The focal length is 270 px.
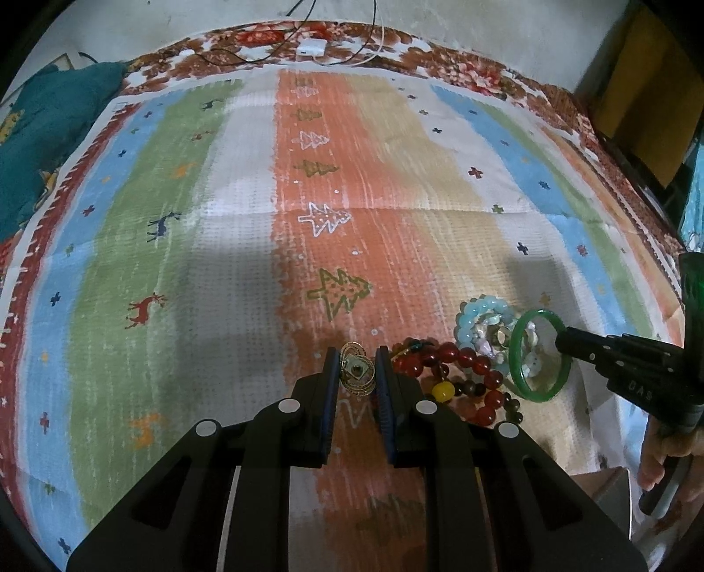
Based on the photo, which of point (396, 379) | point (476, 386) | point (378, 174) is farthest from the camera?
point (378, 174)

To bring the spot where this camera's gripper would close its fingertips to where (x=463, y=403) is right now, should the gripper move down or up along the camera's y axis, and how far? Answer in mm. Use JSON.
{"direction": "down", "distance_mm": 40}

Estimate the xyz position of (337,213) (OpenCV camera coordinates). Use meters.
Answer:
(-0.016, -0.065, 0.220)

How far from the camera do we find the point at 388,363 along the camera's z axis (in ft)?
0.344

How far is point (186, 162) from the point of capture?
0.751 feet

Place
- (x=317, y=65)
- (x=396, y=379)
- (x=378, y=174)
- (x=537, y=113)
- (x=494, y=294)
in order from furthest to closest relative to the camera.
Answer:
(x=537, y=113) > (x=317, y=65) > (x=378, y=174) > (x=494, y=294) > (x=396, y=379)

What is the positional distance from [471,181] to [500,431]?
0.968ft

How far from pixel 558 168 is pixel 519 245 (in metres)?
0.353

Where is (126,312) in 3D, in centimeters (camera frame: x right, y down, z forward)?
(-16.8, 1.6, 14.5)

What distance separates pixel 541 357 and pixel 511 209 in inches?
6.96

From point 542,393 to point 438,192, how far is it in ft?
0.706

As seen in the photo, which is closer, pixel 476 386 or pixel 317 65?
pixel 476 386

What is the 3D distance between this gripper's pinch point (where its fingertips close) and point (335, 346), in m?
0.037

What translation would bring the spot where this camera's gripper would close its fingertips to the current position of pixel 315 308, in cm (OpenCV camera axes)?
(-2.6, -2.3, 4.5)

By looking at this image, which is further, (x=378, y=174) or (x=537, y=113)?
(x=537, y=113)

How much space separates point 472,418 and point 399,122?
1.212ft

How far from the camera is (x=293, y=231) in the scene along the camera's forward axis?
0.667 feet

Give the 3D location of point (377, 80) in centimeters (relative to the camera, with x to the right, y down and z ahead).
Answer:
(4.1, -41.5, 41.5)

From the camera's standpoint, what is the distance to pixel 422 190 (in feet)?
0.839

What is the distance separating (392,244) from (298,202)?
8.7cm

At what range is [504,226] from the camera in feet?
0.826

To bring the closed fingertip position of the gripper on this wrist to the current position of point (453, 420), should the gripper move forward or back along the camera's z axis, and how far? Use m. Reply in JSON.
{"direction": "back", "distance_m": 0.060}

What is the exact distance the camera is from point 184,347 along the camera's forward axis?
0.144 metres

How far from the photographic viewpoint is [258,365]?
15.0cm

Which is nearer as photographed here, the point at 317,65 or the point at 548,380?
the point at 548,380

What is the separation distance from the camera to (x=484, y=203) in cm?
26.5

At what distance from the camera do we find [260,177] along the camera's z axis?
0.745 ft
